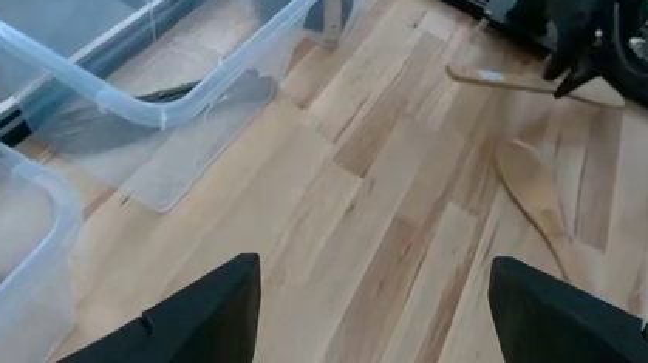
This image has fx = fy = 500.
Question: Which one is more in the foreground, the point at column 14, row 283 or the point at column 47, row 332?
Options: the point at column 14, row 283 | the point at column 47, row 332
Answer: the point at column 14, row 283

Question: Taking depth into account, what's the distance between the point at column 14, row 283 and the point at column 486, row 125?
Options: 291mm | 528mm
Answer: 528mm

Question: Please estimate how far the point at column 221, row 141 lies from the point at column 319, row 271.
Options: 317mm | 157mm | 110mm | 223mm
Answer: 157mm

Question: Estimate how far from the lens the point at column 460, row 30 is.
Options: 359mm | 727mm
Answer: 727mm

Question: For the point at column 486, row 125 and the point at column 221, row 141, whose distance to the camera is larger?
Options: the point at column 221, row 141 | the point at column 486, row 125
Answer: the point at column 486, row 125

